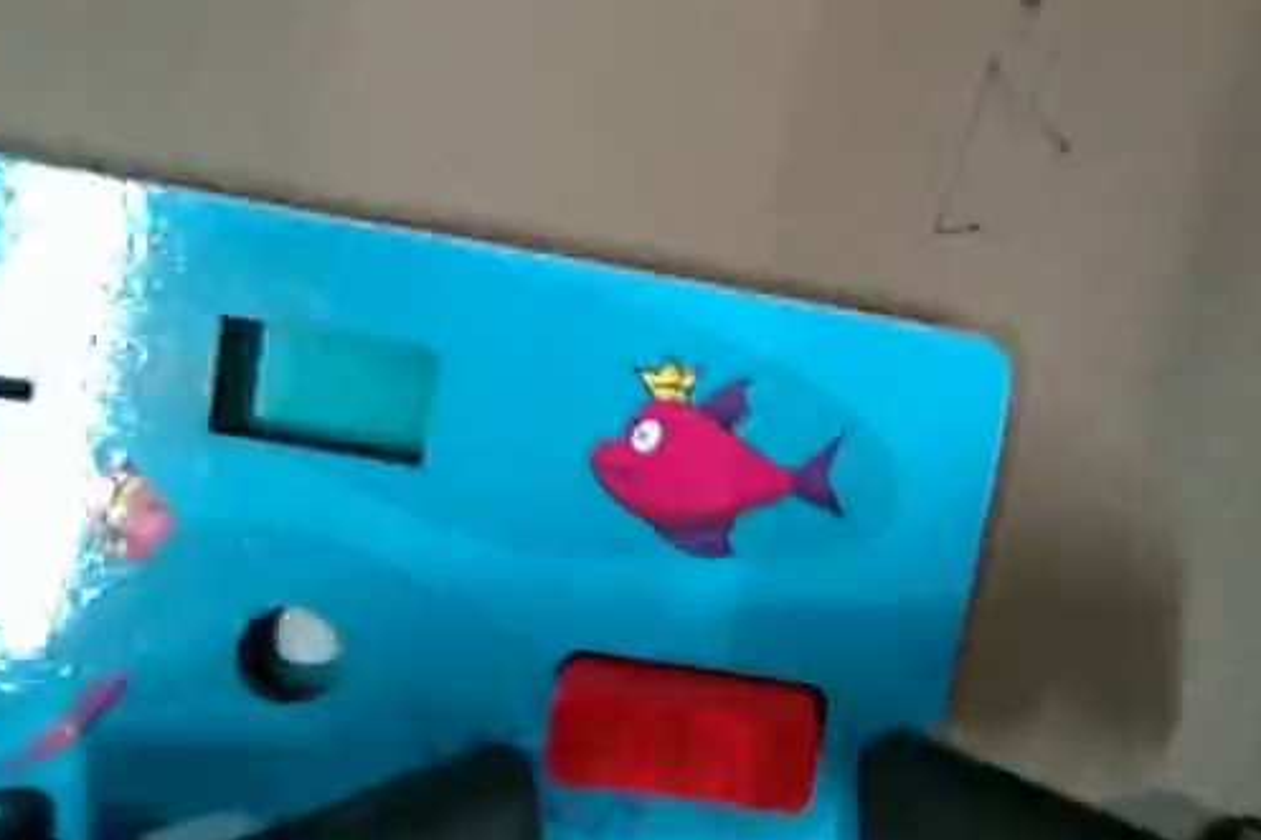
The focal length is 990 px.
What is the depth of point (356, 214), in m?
0.126
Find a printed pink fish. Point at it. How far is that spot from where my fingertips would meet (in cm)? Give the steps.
Where the fingertips would meet: at (726, 664), depth ~ 15.6 cm
Printed pink fish: at (102, 694), depth ~ 12.7 cm
Forward = object depth - fingertip depth = 12.7 - 15.6 = -2.9 cm
Right of the fingertips ~ -8.0 cm
Down from the fingertips ~ -0.6 cm
Straight-line distance = sqrt(forward**2 + right**2 + down**2) = sqrt((-2.9)**2 + (-8.0)**2 + (-0.6)**2) = 8.5 cm
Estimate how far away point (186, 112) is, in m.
0.124
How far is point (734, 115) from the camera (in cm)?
12.8
